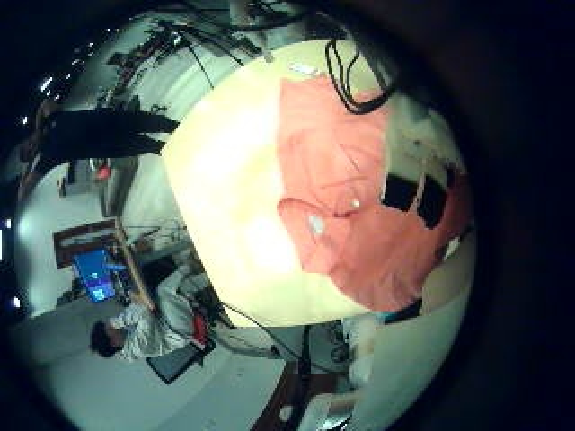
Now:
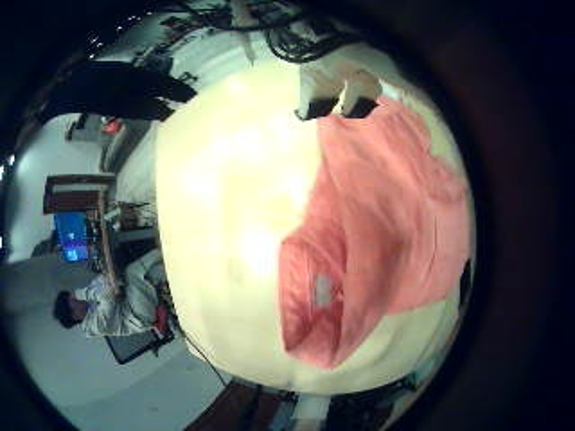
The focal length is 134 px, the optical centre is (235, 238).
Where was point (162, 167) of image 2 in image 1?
[176, 174]
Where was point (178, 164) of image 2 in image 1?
[188, 166]
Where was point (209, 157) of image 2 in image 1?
[208, 153]
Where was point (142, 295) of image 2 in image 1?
[177, 309]
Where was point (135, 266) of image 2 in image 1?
[165, 283]
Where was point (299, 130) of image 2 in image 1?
[254, 119]
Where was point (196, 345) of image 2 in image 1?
[238, 309]
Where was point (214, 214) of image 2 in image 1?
[223, 184]
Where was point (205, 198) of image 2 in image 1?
[214, 177]
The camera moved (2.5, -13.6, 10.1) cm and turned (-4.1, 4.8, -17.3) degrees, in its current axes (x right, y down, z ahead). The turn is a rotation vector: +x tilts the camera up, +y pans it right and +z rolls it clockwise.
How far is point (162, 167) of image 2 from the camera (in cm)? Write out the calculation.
Same point in image 1: (176, 174)
Lens distortion: too large to triangulate
Depth by eye ≈ 30.4 cm
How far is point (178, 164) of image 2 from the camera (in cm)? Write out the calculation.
Same point in image 1: (188, 166)
Lens distortion: too large to triangulate
Depth by eye ≈ 26.8 cm
